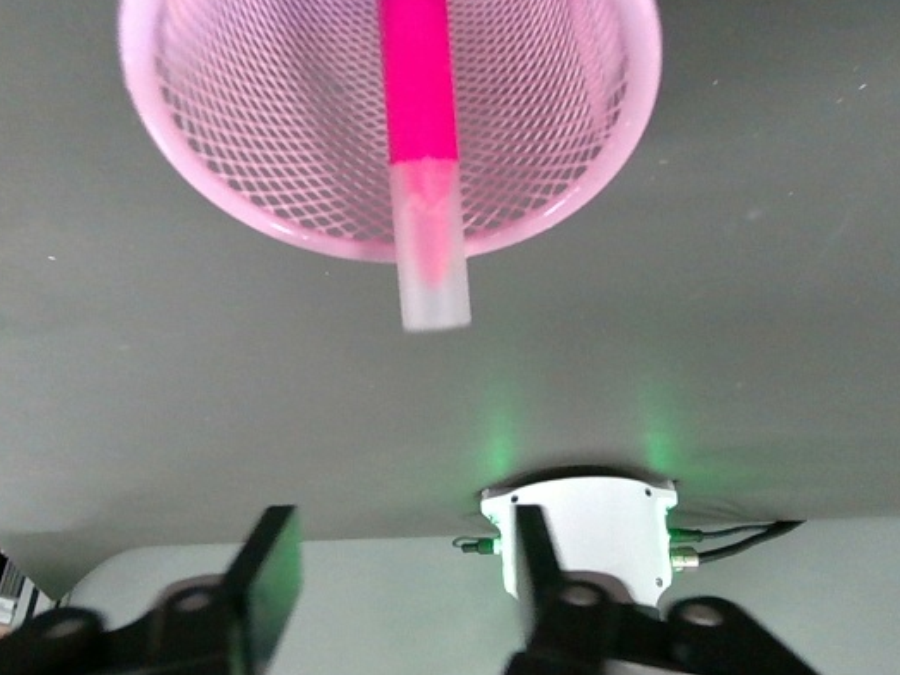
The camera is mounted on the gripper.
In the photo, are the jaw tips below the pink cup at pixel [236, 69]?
Yes.
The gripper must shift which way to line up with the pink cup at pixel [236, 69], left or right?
Left.
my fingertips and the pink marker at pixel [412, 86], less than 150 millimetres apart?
Yes.
